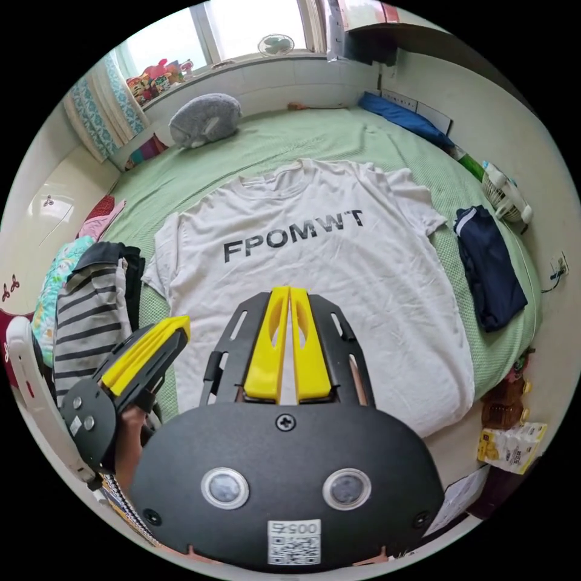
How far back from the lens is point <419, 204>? 0.280m.
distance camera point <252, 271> 0.279m.
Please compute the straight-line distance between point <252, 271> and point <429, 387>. 0.339m.
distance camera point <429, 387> 0.178m.
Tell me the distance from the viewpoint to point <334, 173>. 0.330m.
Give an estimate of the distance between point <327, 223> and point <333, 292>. 0.129m.
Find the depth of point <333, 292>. 0.246m.
